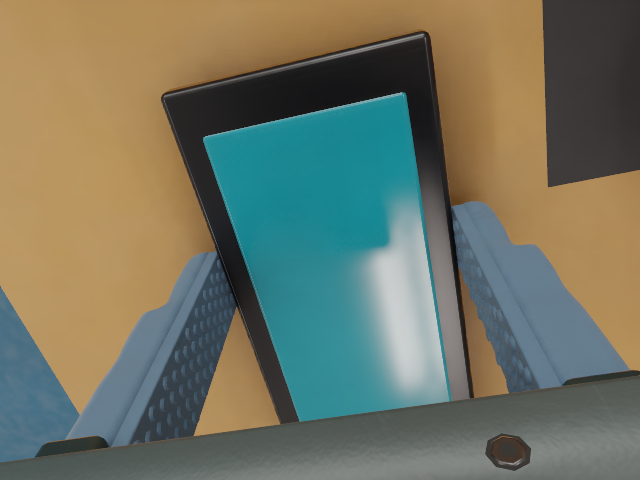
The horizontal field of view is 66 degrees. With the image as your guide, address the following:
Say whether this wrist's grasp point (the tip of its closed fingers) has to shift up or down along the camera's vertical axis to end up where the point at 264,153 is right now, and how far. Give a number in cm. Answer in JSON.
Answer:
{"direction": "up", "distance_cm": 2.8}

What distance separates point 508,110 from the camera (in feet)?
0.454

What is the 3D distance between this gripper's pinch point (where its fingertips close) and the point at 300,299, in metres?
0.018

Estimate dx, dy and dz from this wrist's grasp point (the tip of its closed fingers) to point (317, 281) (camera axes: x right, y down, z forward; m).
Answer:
(-0.006, 0.008, -0.003)

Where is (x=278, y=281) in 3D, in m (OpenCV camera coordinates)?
(-0.013, 0.013, 0.150)

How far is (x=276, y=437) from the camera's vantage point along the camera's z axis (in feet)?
0.211

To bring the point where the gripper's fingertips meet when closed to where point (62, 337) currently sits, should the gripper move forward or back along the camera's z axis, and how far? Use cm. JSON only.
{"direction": "forward", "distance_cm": 3.0}

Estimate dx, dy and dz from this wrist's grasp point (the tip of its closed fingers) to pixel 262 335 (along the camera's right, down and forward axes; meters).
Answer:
(-0.024, 0.026, 0.008)

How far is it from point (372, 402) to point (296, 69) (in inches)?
4.43

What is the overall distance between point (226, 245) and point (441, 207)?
6.3cm

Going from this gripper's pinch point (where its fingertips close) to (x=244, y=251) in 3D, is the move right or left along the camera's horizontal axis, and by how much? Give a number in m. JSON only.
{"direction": "left", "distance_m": 0.028}

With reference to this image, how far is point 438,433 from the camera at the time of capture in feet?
0.194

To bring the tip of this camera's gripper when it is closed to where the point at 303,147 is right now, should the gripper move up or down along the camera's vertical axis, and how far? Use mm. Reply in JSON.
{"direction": "up", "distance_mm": 29}

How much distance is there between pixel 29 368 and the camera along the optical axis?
1348mm

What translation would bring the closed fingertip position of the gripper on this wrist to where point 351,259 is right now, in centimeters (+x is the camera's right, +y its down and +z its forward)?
(0.4, 0.1, -0.7)

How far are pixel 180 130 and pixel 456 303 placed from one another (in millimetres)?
95

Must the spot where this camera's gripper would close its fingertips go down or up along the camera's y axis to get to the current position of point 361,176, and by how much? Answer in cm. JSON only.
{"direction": "up", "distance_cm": 2.2}

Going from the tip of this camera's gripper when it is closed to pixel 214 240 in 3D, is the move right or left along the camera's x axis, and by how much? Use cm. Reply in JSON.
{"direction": "left", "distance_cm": 3.7}

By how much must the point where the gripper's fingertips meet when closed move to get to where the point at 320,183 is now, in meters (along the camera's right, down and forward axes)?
(-0.005, -0.020, -0.018)

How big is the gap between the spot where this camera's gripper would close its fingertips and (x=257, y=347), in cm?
4.1
